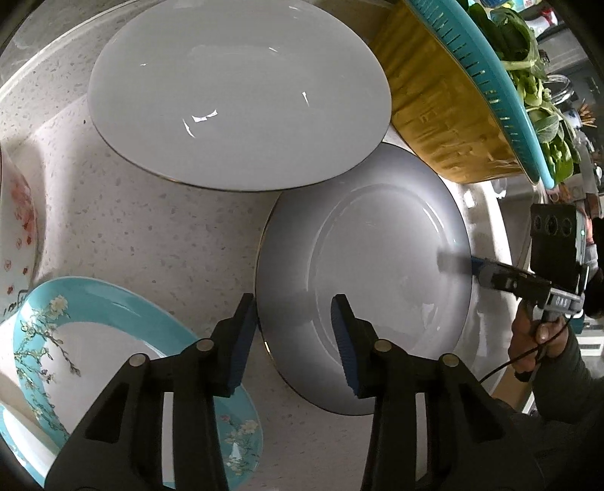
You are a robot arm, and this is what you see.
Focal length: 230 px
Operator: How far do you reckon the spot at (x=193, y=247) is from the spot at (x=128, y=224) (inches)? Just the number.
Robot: 1.8
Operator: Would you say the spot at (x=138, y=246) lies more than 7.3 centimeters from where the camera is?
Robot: Yes.
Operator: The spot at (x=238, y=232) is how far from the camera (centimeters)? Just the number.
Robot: 13.8
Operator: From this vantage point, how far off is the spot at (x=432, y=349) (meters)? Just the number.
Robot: 0.160
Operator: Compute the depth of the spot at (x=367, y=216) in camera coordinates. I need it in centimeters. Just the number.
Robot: 15.0
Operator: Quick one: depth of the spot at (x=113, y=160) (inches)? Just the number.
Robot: 4.4
